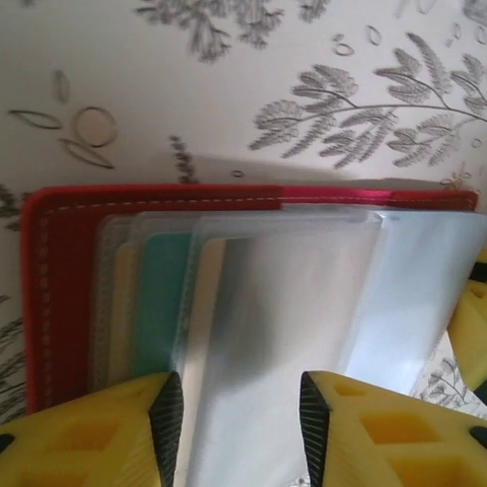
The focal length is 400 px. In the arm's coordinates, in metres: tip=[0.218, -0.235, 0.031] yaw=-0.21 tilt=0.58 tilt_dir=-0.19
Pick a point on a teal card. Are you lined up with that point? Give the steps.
Teal card: at (164, 254)
Spot straight below the gripper: (226, 372)
Error right in the picture: about -0.012 m
Error up in the picture: about 0.035 m
Picture right, in the arm's axes = (cos(yaw), sin(yaw)) = (cos(-0.21), sin(-0.21)) = (0.978, -0.208)
Picture up, in the arm's axes = (-sin(yaw), cos(yaw)) = (0.208, 0.978)
Move = error right * picture right + error up * picture up = -0.012 * (0.978, -0.208) + 0.035 * (0.208, 0.978) = (-0.004, 0.037) m
Goal = tip + move = (0.218, -0.235) + (-0.004, 0.037) = (0.214, -0.198) m
Distance to move = sqrt((-0.004)^2 + 0.037^2) = 0.037 m
Lined up (within 0.02 m)? 0.037 >= 0.02, so no
